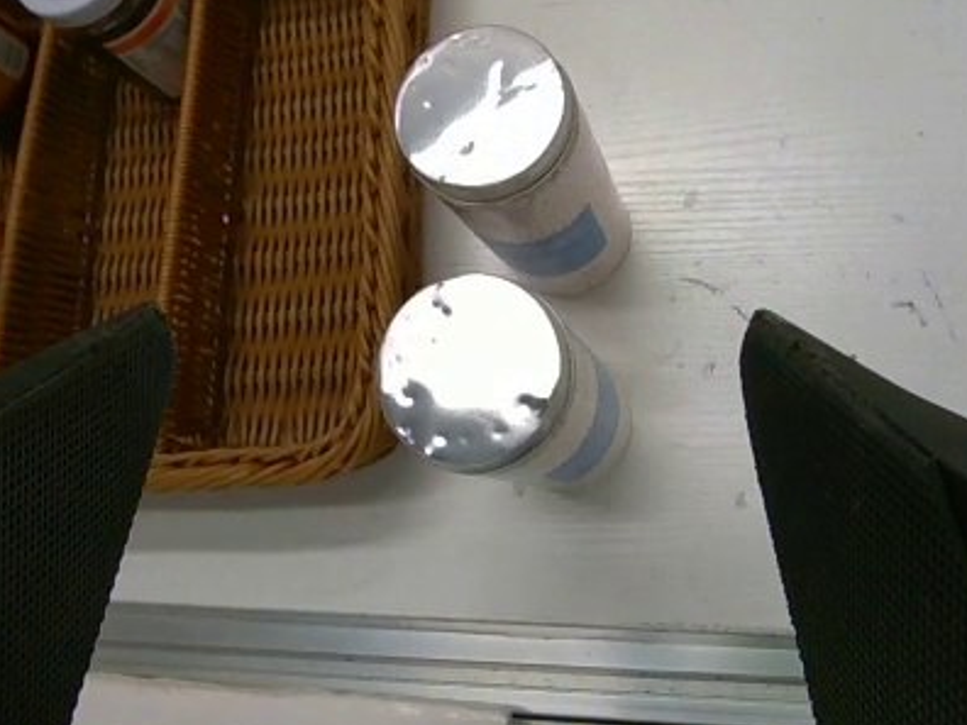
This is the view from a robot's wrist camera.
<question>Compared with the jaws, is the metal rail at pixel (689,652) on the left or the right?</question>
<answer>right</answer>
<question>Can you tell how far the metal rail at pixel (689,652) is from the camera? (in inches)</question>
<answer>approx. 14.9 in</answer>
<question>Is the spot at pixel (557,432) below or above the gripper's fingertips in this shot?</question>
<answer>below</answer>
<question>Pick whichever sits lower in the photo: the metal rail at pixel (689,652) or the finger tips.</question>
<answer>the metal rail at pixel (689,652)</answer>
